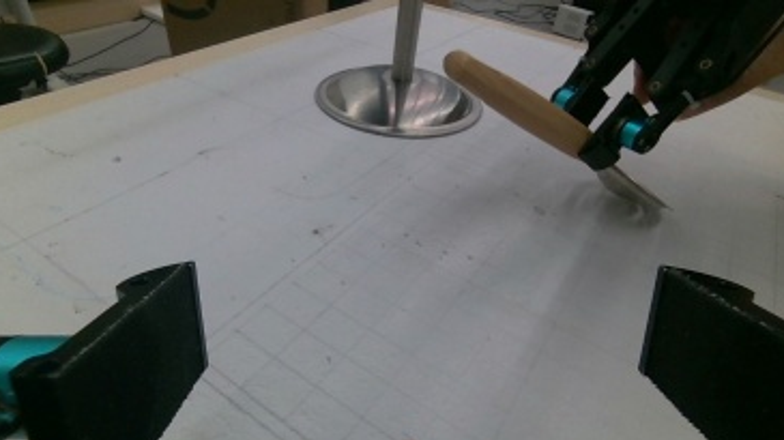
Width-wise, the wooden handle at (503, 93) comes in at 0.018 m.
